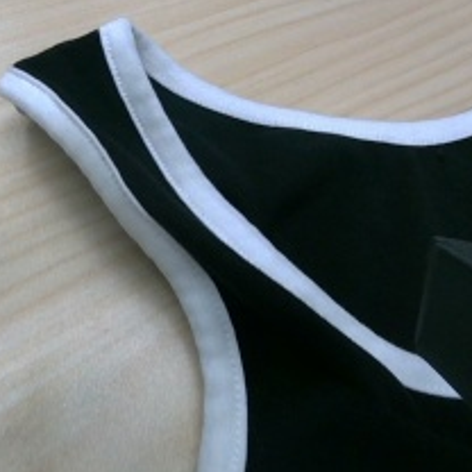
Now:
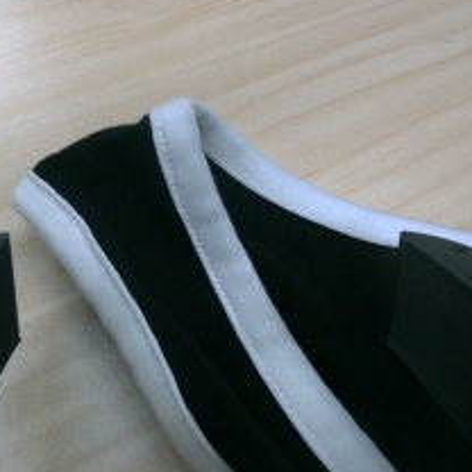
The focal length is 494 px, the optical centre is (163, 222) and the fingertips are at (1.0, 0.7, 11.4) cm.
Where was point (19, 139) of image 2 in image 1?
out of view
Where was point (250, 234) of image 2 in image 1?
[177, 116]
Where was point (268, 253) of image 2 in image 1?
[193, 130]
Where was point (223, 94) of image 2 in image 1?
[156, 33]
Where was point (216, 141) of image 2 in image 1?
[149, 58]
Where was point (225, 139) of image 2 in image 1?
[155, 56]
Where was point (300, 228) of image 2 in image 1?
[215, 118]
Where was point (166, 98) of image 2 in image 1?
[110, 20]
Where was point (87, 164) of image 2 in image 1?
[55, 63]
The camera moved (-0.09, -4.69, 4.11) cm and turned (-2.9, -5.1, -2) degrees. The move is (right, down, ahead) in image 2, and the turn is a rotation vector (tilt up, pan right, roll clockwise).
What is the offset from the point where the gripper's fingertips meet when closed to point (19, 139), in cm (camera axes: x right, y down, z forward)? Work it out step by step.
In image 1: out of view, so can't triangulate
Depth by eye ≈ 15.2 cm
Right of the camera = (x - centre x) · depth / focal length = (19 - 163) · 15.2 / 494 = -4.4 cm
Down from the camera = (y - centre y) · depth / focal length = (139 - 222) · 15.2 / 494 = -2.6 cm
From the fingertips = (right, down, depth) - fingertips = (-4.4, -2.6, 15.2) - (1.0, 0.7, 11.4) = (-5.4, -3.3, 3.8) cm
Between the fingers? no
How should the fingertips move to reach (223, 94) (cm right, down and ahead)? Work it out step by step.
In image 1: (156, 33)
Lens distortion: small
Corrected for the turn = (156, 33) rotated by (2.9, 5.1, 2) degrees = (208, 4)
Parallax in y = 4 - 94 = -90 px
Pixels from centre = 4 - 222 = -218 px
Depth = (focal length · move down - pixels from centre · move ahead) / parallax = (494 · (-4.69) - (-218) · 4.11) / (-90) = (-2316.86 - (-895.98)) / (-90) = -1420.88 / (-90) = 15.8 cm
Right of the camera = (x - centre x) · depth / focal length = (223 - 163) · 15.8 / 494 = 1.9 cm
Down from the camera = (y - centre y) · depth / focal length = (94 - 222) · 15.8 / 494 = -4.1 cm
From the fingertips = (right, down, depth) - fingertips = (1.9, -4.1, 15.8) - (1.0, 0.7, 11.4) = (0.9, -4.8, 4.4) cm
Between the fingers? no
